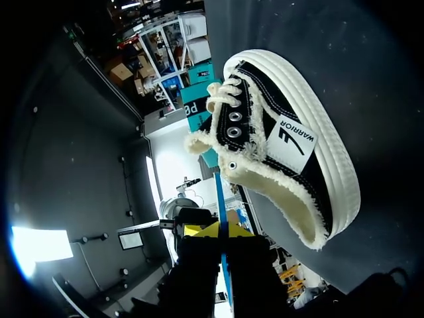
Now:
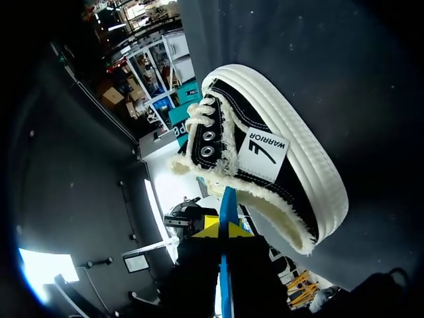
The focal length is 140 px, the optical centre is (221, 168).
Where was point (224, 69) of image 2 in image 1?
[253, 53]
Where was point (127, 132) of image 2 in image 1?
[133, 109]
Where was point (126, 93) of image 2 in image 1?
[135, 70]
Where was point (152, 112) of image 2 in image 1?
[160, 90]
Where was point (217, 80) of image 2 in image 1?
[245, 62]
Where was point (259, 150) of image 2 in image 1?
[289, 139]
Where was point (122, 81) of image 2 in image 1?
[133, 58]
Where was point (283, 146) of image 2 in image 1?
[312, 139]
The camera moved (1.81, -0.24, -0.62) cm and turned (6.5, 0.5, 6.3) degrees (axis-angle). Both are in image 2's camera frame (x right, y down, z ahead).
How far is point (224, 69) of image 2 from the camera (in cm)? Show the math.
In image 1: (253, 53)
Lens distortion: too large to triangulate
Depth by eye ≈ 13.8 cm
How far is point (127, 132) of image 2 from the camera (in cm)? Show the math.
In image 1: (133, 109)
Lens distortion: too large to triangulate
Depth by eye ≈ 324.0 cm
